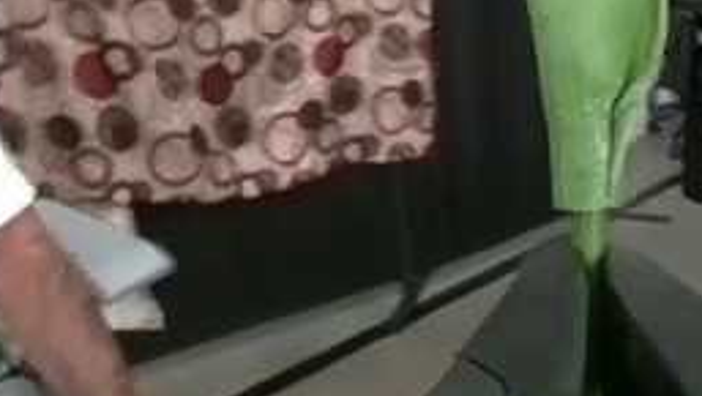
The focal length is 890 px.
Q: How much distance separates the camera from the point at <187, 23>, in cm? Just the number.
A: 207.0
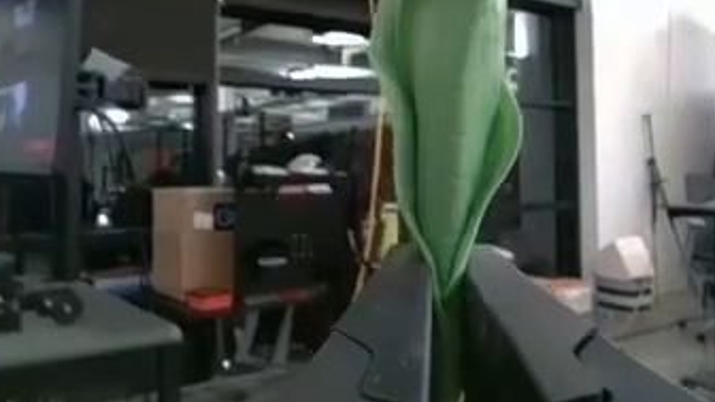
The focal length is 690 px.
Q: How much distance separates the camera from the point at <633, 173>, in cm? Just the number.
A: 492.0
